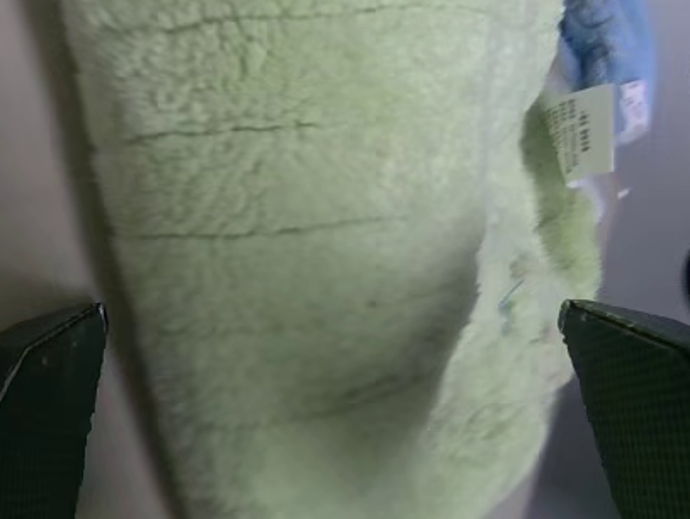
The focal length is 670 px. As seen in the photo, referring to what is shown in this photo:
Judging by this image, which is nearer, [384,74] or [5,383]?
[5,383]

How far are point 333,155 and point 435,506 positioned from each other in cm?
7.3

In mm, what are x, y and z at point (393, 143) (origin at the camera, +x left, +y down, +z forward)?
(-6, -15, 88)

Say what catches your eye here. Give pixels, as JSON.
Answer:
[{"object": "small white label", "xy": [576, 131]}]

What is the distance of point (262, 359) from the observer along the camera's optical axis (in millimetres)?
91

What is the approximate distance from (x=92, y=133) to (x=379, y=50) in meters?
0.038

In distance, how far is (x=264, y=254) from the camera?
85 millimetres

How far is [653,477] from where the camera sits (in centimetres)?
8.1

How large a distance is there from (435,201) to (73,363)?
0.053 metres

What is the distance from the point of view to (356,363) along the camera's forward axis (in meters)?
0.097

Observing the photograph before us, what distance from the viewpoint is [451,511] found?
0.430ft

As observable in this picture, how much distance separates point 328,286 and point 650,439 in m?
0.042

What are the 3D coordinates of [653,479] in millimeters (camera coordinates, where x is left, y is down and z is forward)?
(-35, 25, 81)

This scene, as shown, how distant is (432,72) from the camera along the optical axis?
91mm

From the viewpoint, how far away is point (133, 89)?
0.260 feet

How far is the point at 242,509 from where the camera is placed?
9.5cm
